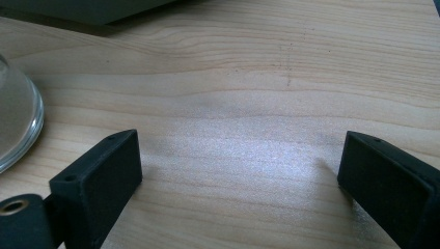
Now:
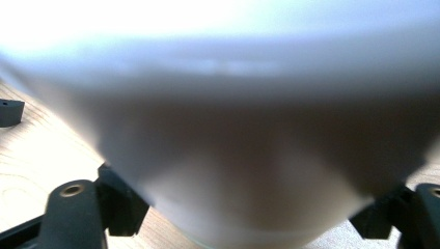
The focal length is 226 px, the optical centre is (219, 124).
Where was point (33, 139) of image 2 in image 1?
out of view
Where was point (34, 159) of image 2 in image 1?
out of view
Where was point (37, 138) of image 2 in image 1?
out of view
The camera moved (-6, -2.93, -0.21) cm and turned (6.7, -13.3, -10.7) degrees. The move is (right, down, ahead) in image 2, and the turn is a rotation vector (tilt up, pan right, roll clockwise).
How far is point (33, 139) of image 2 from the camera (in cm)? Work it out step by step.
In image 1: out of view, so can't triangulate
Estimated depth ≈ 14.4 cm
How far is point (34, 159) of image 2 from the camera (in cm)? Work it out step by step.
In image 1: out of view, so can't triangulate
Estimated depth ≈ 13.3 cm
